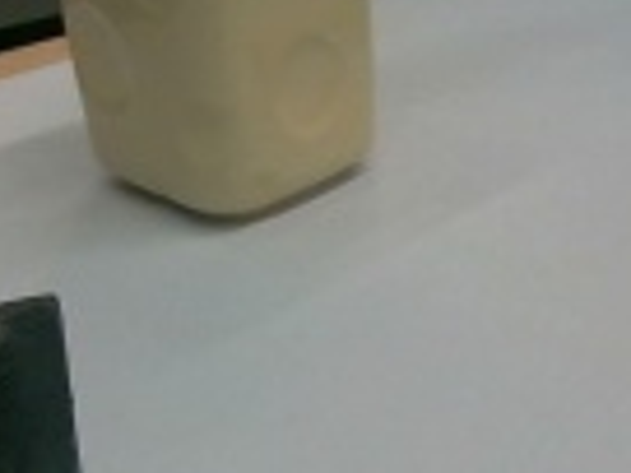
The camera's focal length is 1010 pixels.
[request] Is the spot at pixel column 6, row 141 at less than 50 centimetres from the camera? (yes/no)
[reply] Yes.
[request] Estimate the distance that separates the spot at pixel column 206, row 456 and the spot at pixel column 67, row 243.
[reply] 12.5 centimetres.
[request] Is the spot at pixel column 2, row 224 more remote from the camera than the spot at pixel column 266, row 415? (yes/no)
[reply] Yes.
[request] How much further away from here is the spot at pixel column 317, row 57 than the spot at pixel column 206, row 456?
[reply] 9.5 centimetres.
